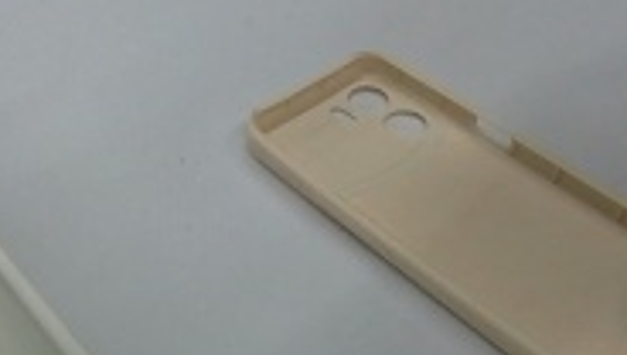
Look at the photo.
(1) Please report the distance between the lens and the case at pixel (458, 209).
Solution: The camera is 28.3cm from the case at pixel (458, 209).
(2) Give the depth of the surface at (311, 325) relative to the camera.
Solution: It's roughly 24.1cm from the lens.
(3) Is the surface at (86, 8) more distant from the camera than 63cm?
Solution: No
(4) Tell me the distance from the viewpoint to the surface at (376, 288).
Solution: 25.4cm or so.
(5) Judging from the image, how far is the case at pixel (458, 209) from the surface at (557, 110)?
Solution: I'd say 8.3cm.
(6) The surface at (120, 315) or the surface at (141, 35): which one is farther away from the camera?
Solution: The surface at (141, 35) is more distant.
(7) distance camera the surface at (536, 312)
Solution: Estimated at 25.2cm.
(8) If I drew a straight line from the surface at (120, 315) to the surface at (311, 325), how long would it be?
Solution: ~6.2cm
